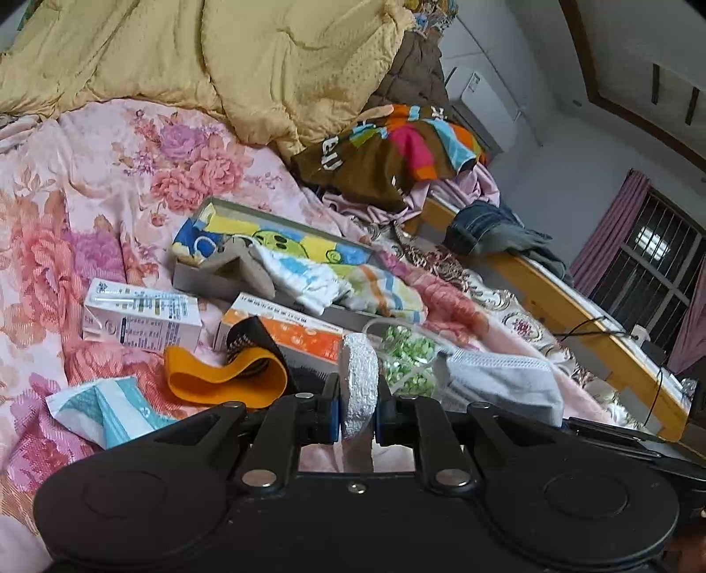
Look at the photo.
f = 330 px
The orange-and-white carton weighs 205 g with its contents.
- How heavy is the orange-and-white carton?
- 205 g
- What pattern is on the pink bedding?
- It has a floral print with large pink, red and purple flowers.
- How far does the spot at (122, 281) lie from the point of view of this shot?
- 293 mm.
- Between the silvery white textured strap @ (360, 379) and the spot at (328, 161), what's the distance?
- About 830 mm.
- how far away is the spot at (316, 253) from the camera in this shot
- 616 mm, roughly.
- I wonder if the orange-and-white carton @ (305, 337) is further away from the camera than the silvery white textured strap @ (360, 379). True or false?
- True.
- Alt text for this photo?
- A black gripper in front of a bed scattered with boxes, cloths and other small items.
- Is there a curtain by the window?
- Yes, there is.
